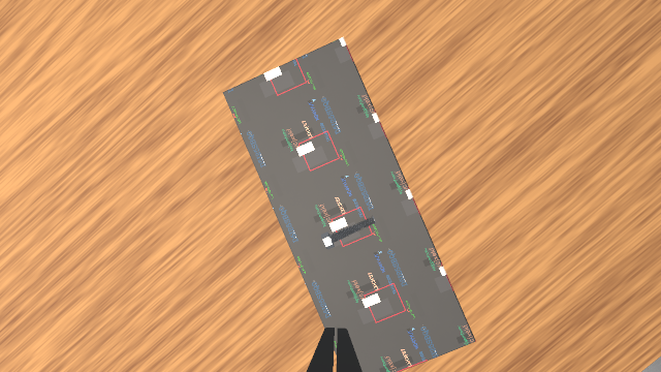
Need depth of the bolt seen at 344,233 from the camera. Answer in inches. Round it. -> That's 9 inches.
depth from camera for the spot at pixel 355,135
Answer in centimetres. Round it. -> It's roughly 24 centimetres from the lens.
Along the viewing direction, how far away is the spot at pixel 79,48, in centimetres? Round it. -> I'd estimate 30 centimetres.
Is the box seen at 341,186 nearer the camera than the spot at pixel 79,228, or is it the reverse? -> The box seen at 341,186, it seems.
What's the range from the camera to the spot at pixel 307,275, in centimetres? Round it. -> Approximately 25 centimetres.
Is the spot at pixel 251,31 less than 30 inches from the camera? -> yep
